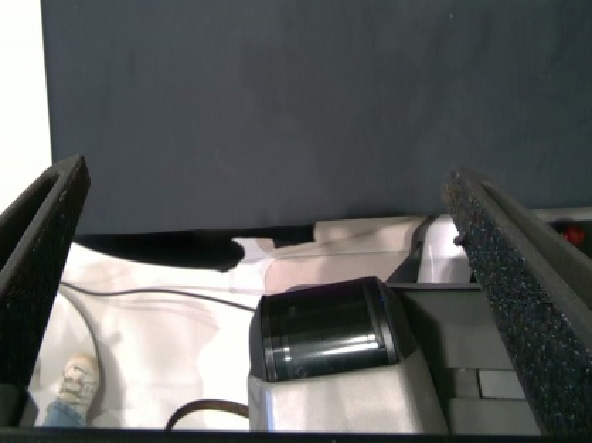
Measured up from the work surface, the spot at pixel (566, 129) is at 0 mm.
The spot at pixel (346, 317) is 130 mm above the work surface.
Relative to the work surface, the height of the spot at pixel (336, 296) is 123 mm.
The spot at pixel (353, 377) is 135 mm above the work surface.
